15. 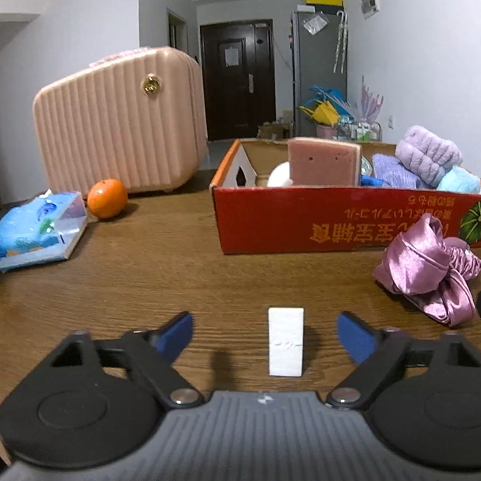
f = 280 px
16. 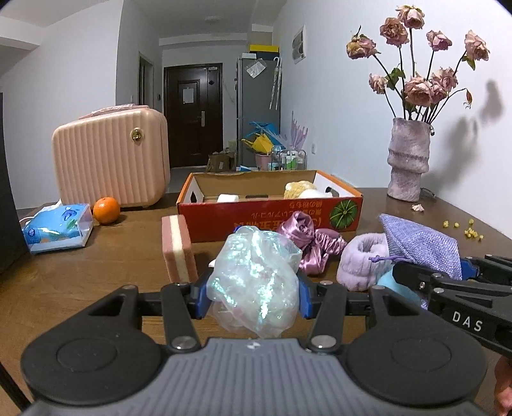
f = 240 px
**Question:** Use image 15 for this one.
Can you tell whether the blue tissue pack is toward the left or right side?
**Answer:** left

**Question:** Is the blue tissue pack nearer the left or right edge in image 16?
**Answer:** left

